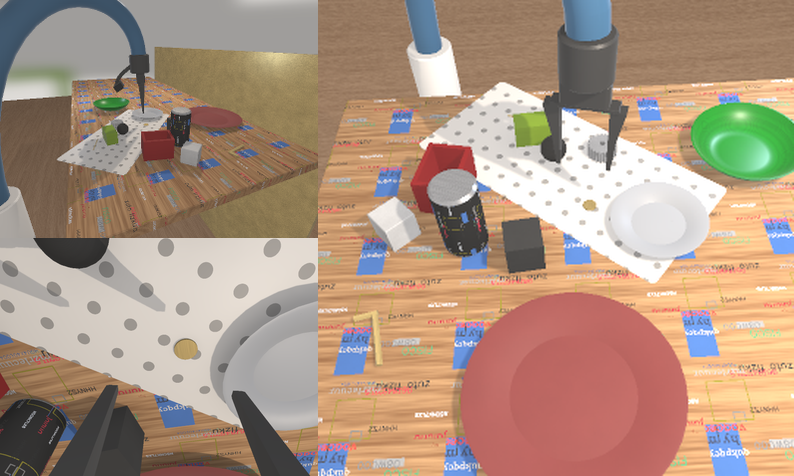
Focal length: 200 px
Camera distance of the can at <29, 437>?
approx. 189 millimetres

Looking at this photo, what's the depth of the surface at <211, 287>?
approx. 153 millimetres

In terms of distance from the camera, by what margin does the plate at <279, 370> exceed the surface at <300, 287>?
approx. 37 millimetres

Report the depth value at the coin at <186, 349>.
approx. 181 millimetres

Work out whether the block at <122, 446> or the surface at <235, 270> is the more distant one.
the block at <122, 446>

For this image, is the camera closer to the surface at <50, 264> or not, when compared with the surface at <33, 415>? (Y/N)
Y

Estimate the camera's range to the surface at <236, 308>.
approx. 161 millimetres

